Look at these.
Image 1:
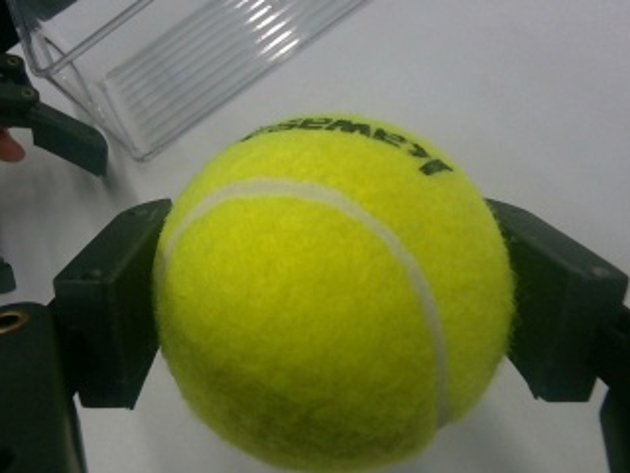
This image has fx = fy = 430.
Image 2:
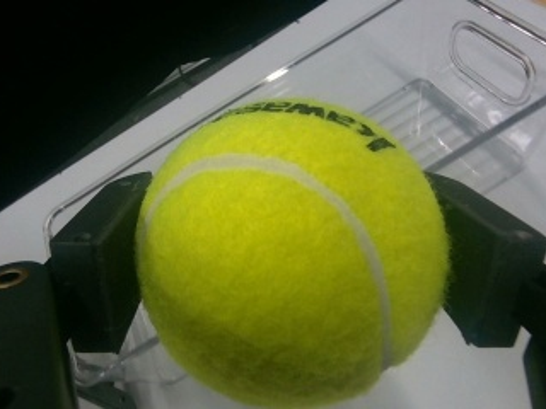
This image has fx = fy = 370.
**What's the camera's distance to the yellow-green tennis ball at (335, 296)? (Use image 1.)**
2.4 in

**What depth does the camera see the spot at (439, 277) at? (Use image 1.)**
2.6 in

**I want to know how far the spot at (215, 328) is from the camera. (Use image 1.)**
2.5 in

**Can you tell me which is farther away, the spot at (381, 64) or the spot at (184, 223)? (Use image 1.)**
the spot at (381, 64)

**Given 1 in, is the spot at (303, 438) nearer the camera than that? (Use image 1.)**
no

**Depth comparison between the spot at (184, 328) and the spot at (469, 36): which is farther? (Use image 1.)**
the spot at (469, 36)

